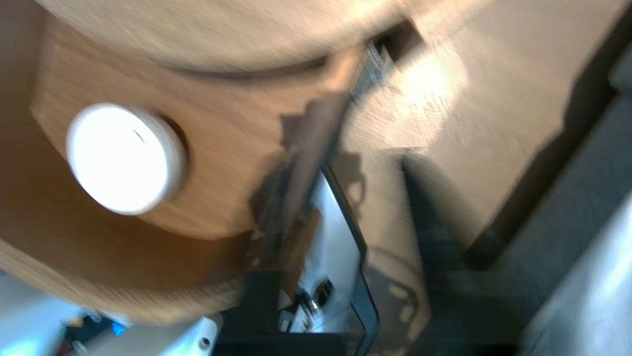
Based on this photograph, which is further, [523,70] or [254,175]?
[523,70]

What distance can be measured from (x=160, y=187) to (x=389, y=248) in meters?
0.654

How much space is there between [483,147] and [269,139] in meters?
0.524

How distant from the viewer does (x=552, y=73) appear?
2.109ft

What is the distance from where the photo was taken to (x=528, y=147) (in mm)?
663

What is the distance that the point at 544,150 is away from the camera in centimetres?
66.0

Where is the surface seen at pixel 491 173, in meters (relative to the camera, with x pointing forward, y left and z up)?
(0.683, -0.337, 0.008)

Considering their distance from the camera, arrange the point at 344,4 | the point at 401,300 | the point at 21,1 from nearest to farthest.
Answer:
the point at 344,4 < the point at 21,1 < the point at 401,300

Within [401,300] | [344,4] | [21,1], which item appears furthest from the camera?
[401,300]

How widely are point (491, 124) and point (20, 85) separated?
694 mm

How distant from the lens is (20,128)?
303 millimetres

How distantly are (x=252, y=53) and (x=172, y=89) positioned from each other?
0.466ft

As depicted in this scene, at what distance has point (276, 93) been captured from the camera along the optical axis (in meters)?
0.289

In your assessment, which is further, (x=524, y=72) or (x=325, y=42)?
(x=524, y=72)

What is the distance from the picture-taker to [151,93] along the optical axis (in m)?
0.299

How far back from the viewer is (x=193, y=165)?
1.010 feet

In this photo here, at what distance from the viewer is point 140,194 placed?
0.270 metres

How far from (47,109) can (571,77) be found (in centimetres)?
78.4

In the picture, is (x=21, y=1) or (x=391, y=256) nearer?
(x=21, y=1)

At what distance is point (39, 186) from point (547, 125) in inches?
29.90

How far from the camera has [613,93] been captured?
0.637 m

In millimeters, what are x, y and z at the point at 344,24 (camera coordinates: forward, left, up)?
(168, -14, 73)

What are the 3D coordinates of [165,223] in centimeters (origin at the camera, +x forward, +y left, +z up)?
(32.1, 13.9, -4.2)
